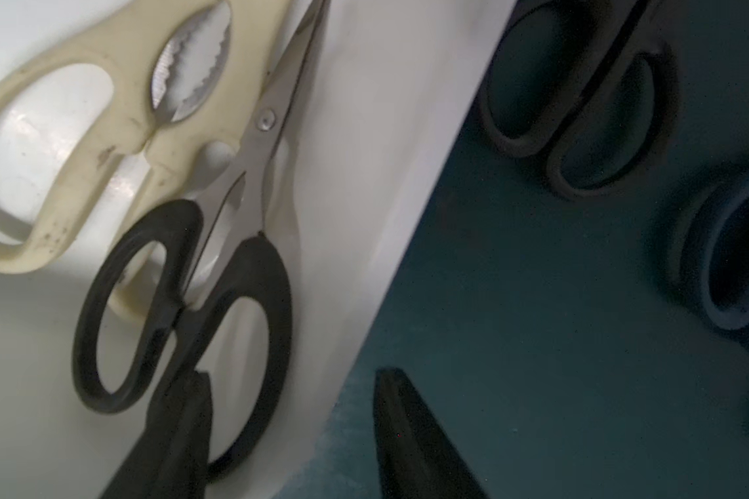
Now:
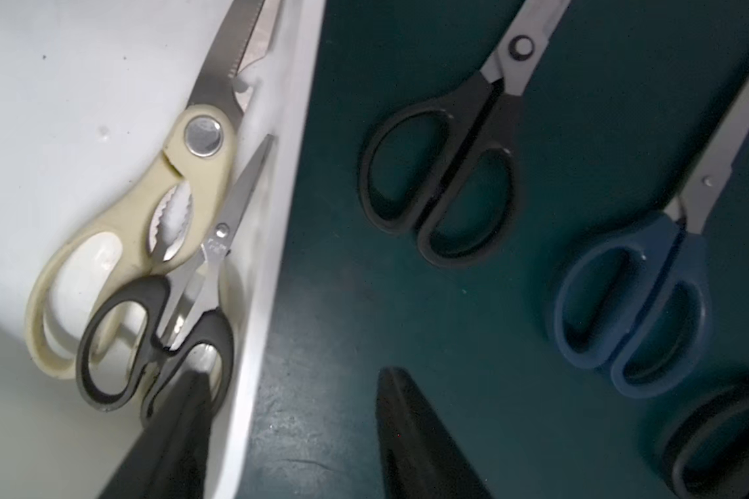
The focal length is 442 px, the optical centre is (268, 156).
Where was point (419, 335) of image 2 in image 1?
[529, 288]
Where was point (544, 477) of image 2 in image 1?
[658, 458]
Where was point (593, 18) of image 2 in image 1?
out of view
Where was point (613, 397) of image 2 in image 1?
[744, 364]
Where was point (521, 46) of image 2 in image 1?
out of view
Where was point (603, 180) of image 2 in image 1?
out of view
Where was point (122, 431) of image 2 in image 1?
on the gripper
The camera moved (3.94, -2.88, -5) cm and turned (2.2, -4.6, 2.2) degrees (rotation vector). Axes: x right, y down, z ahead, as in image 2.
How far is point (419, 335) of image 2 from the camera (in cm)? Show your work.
Match in image 1: (529, 288)
Lens distortion: small, but non-square pixels can throw off triangulation
Depth ≈ 19.7 cm
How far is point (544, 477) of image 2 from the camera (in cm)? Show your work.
Match in image 1: (658, 458)
Lens distortion: small, but non-square pixels can throw off triangulation
Depth ≈ 20.0 cm
